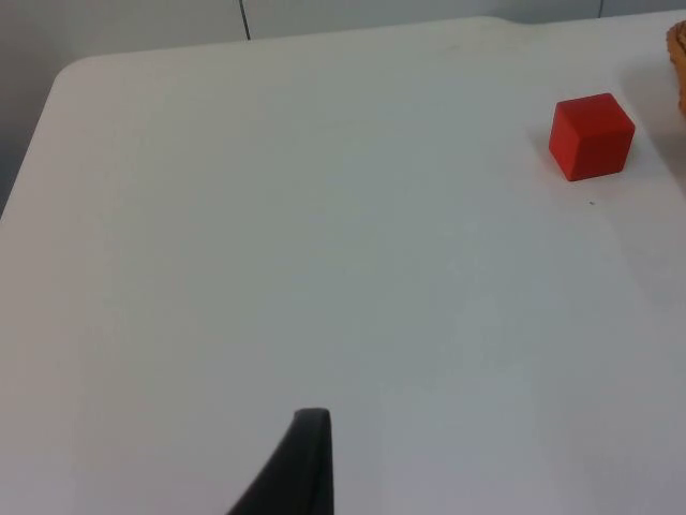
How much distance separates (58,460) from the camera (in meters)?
0.430

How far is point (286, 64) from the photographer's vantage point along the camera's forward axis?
71.2cm

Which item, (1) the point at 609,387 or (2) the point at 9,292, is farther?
(2) the point at 9,292

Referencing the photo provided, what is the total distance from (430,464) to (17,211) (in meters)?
0.426

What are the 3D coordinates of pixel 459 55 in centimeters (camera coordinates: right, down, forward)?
(11.8, -22.6, 69.9)

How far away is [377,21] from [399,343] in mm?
428

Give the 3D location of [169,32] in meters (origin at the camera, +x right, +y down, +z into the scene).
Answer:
(-0.197, -0.262, 0.736)

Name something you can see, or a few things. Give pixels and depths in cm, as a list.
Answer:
- red cube (590, 135): 52.4 cm

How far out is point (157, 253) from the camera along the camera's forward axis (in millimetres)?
544

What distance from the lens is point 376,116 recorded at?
642mm

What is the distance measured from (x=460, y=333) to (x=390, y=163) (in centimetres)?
19.4

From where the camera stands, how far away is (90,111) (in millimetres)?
683

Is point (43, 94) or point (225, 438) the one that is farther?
point (43, 94)

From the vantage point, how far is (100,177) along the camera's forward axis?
0.613 metres

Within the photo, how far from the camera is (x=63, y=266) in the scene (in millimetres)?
543

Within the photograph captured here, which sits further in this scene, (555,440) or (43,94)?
(43,94)

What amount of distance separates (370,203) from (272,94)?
19.3 centimetres

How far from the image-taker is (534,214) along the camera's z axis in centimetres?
54.1
